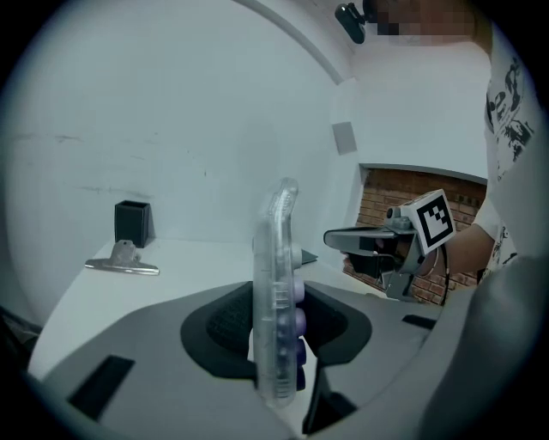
Estimate the camera's range to the calculator seen at [279, 292]. Answer: I'd say 2.7 in.
At what distance from the camera does pixel [344, 200] appear? Answer: Roughly 35.5 in from the viewpoint.
Which is nearer to us in this shot, pixel [187, 187] or pixel [247, 216]? Answer: pixel [187, 187]
From this vantage point, how far off is pixel [220, 127]? Answer: Around 16.9 in.
How far away from the viewer does pixel [187, 210] sit? Answer: Depth: 17.1 in.
